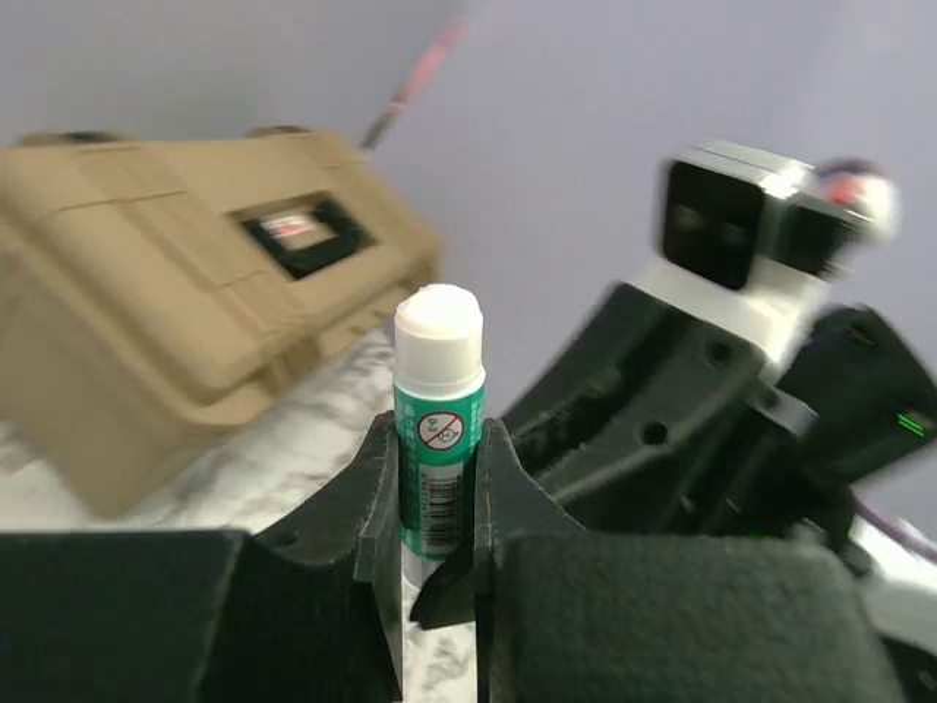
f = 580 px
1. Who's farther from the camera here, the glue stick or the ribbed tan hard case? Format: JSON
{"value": "ribbed tan hard case"}
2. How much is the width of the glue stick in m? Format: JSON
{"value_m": 0.017}
